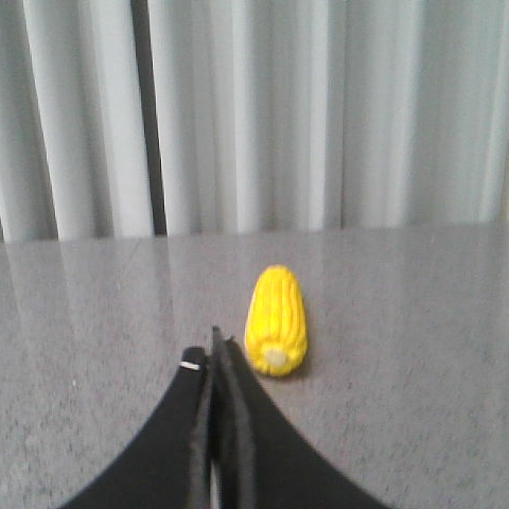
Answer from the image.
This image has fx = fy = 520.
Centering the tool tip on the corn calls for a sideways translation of 2 inches right.
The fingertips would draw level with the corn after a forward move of 11 inches.
